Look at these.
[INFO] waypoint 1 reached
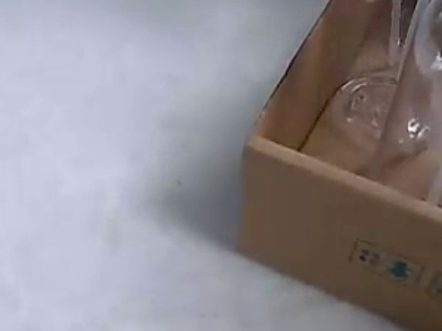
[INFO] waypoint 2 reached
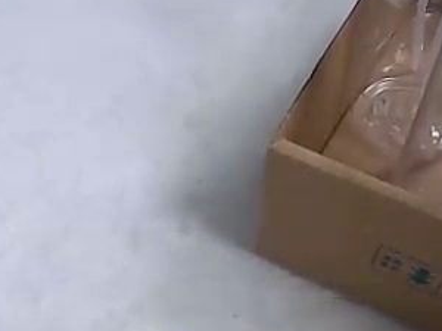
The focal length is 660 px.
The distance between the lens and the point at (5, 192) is 284mm.
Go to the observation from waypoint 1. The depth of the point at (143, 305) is 250mm.
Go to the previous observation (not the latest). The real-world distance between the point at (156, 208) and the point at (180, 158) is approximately 28mm.
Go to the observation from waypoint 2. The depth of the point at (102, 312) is 249mm.
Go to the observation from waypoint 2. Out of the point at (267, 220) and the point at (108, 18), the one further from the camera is the point at (108, 18).
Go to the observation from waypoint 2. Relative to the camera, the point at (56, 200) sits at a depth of 280mm.
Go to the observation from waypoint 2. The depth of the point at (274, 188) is 222mm.
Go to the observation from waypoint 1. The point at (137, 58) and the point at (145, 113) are 37mm apart.
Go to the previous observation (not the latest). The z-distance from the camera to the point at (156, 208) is 277mm.
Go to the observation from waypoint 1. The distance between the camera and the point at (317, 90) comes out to 270mm.
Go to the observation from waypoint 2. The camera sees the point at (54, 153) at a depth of 296mm.
